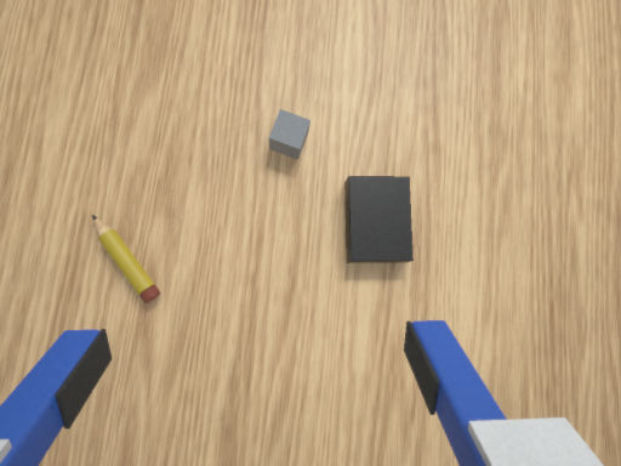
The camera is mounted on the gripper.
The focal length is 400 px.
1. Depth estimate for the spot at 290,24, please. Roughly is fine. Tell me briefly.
Around 44 cm.
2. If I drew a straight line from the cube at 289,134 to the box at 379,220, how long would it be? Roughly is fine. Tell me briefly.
Just about 12 cm.
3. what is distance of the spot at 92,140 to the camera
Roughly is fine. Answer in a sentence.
I'd estimate 41 cm.
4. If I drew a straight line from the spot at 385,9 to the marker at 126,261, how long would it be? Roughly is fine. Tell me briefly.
About 39 cm.
